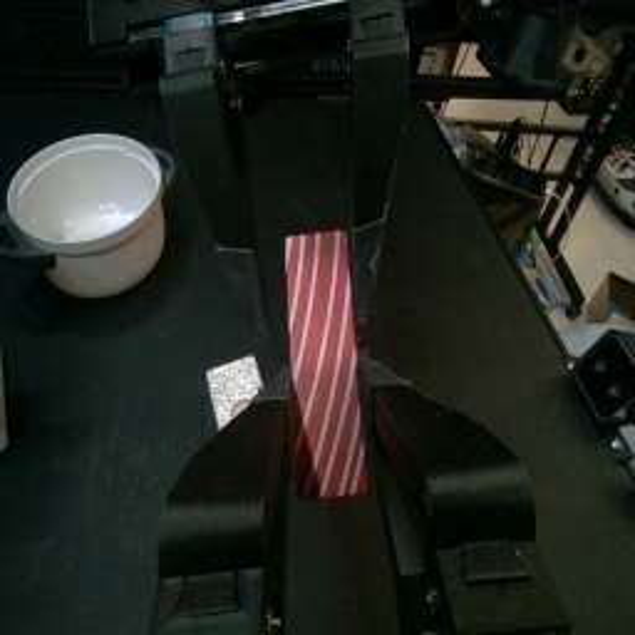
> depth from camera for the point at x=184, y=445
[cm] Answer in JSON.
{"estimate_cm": 32.9}
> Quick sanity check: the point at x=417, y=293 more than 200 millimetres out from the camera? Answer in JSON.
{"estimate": true}
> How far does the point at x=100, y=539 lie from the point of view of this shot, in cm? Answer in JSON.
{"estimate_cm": 28.6}
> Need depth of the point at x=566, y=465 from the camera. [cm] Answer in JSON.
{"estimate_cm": 36.1}
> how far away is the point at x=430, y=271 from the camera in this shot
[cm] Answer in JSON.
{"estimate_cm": 47.1}
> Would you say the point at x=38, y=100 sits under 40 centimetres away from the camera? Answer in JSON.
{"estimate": false}
